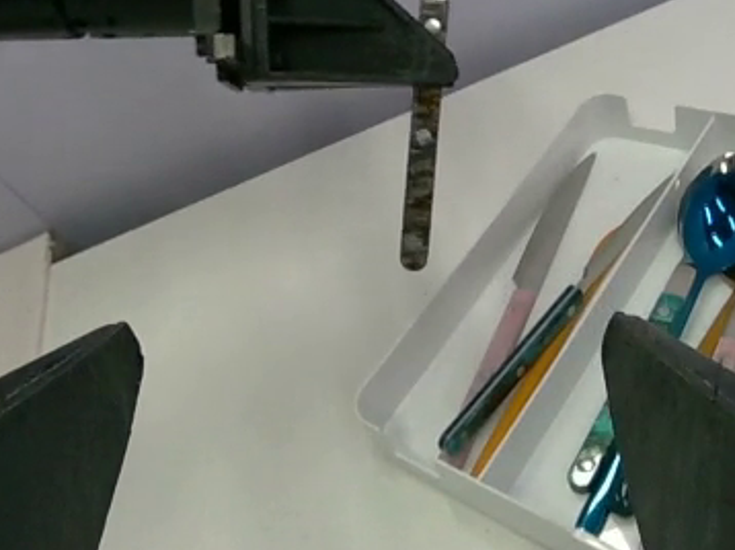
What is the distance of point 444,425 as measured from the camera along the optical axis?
1.383 feet

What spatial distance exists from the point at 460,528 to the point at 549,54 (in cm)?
37.9

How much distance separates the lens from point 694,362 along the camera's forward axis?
0.378 feet

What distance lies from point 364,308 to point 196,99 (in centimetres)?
23.2

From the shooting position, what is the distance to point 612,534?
355mm

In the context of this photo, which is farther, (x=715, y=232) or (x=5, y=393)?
(x=715, y=232)

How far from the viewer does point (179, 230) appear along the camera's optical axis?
61.6cm

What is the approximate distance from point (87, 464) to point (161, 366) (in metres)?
0.41

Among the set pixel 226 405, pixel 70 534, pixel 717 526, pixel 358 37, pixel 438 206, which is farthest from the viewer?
pixel 438 206

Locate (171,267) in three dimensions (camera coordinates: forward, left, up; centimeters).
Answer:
(59.1, 14.1, 0.6)

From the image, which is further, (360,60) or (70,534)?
(360,60)

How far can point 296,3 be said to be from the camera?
0.32 m

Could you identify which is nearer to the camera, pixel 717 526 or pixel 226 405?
pixel 717 526

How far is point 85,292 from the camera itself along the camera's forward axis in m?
0.61

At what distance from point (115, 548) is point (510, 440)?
8.80 inches

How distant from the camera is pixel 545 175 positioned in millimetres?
492

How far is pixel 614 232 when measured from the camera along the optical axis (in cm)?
46.4

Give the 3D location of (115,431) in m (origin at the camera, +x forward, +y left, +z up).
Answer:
(0.140, 0.043, -0.027)

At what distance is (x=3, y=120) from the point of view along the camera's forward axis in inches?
23.49

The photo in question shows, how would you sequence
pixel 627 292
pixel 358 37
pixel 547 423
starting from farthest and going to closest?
1. pixel 627 292
2. pixel 547 423
3. pixel 358 37

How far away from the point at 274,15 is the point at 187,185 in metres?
0.36

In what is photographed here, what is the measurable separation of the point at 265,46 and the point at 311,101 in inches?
12.86

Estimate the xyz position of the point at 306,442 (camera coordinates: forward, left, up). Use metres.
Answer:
(0.449, 0.033, -0.091)
